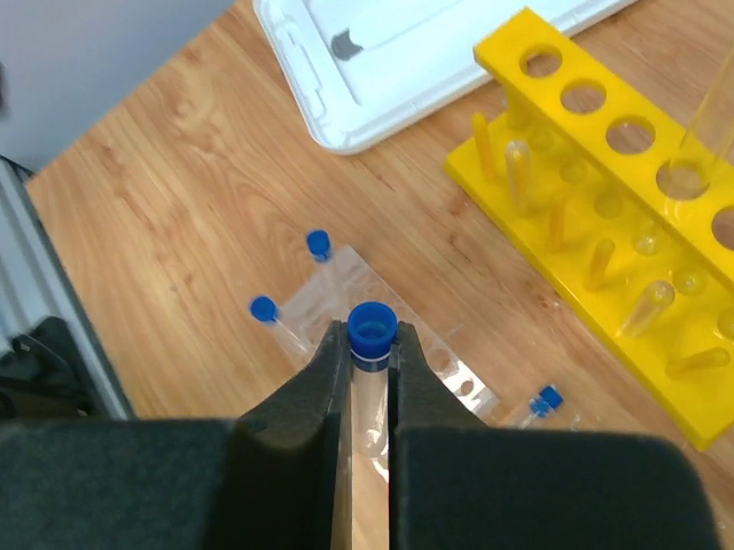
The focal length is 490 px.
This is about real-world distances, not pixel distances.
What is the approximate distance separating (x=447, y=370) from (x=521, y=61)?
18.2 cm

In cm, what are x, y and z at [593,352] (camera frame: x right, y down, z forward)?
(13.5, 4.6, 28.4)

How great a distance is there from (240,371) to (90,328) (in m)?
0.15

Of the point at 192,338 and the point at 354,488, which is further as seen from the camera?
the point at 192,338

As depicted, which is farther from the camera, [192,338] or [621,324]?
[192,338]

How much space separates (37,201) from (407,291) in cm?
37.7

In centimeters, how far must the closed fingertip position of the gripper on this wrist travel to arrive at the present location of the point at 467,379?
16.5

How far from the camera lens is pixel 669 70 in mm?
323

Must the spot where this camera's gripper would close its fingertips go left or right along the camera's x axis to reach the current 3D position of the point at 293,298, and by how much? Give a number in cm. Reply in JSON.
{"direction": "left", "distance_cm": 5.3}

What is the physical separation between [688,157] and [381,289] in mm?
196

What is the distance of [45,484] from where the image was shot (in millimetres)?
32

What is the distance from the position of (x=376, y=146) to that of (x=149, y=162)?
0.699 feet

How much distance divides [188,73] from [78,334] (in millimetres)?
253

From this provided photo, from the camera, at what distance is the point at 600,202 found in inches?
11.67

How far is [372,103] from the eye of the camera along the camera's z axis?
38.6cm

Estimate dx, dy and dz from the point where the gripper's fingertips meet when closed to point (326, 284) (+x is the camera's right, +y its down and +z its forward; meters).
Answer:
(-0.031, -0.012, 0.191)

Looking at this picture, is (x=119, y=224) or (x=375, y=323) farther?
(x=119, y=224)

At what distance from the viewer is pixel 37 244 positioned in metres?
0.46

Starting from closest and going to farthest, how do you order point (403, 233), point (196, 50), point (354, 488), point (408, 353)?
point (354, 488) < point (408, 353) < point (403, 233) < point (196, 50)

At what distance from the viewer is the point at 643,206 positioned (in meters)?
0.22

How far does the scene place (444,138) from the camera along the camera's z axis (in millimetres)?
362

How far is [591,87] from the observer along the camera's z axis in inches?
9.60

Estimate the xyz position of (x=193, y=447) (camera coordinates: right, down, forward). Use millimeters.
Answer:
(-11, 11, 33)

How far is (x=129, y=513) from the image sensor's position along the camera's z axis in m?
0.03

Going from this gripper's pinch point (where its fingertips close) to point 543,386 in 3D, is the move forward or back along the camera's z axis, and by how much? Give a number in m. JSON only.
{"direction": "forward", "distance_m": 0.138}

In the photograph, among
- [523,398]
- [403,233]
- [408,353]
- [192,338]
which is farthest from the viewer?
[192,338]

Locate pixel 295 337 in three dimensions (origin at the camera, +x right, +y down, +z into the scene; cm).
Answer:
(-4.7, 4.2, 33.4)
